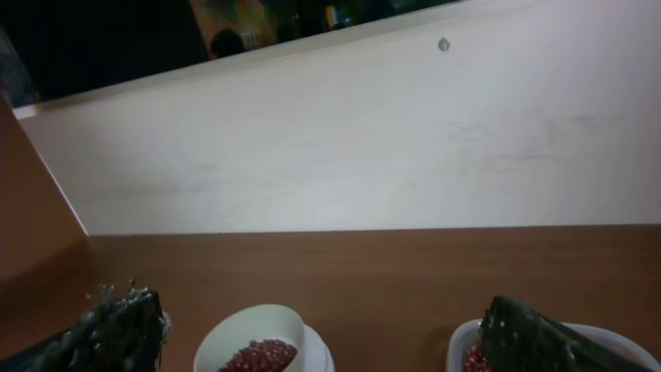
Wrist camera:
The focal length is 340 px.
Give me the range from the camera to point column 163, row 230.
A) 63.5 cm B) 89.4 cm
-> B
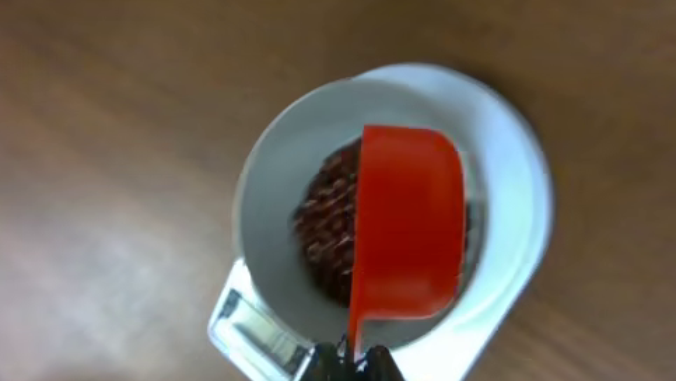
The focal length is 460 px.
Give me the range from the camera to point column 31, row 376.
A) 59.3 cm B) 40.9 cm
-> B
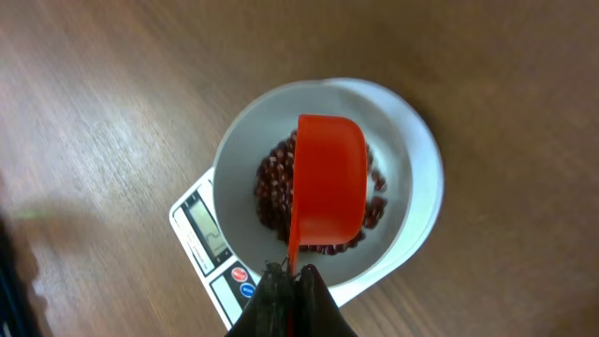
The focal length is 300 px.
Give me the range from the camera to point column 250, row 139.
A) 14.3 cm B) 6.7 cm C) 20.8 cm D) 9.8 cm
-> C
